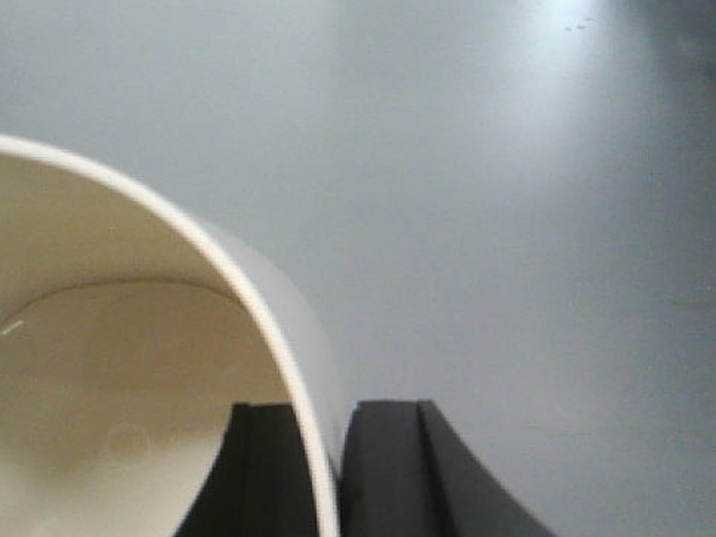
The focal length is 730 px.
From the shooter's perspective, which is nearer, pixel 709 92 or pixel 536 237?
pixel 536 237

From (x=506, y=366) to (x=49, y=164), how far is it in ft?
3.938

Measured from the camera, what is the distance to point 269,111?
1793 mm

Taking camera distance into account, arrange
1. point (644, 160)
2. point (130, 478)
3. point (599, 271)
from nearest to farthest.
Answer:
point (130, 478), point (599, 271), point (644, 160)

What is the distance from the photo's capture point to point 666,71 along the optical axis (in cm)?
180.9

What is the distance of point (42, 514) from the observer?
0.553 feet

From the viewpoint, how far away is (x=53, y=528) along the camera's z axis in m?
0.168

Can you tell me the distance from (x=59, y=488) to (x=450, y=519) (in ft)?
0.394

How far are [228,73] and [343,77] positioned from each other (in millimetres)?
310

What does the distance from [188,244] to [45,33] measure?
2.254 m

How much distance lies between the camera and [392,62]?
1907mm

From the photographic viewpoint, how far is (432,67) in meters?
1.881

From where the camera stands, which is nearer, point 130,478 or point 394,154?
point 130,478

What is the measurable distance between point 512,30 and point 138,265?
198.2 centimetres

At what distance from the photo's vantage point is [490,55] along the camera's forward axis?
6.242 ft

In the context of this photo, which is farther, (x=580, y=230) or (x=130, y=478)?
(x=580, y=230)

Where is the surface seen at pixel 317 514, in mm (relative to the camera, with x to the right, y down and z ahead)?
(-5, 29, 87)

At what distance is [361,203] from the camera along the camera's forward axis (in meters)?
1.556

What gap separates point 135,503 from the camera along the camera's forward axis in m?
0.170

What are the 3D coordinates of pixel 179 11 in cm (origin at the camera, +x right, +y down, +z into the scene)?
(-52.9, -76.7, 215.8)

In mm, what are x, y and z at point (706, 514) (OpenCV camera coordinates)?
(497, 351, 1082)

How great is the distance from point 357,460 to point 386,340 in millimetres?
1217

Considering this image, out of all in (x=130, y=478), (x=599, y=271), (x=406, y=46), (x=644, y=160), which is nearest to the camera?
(x=130, y=478)
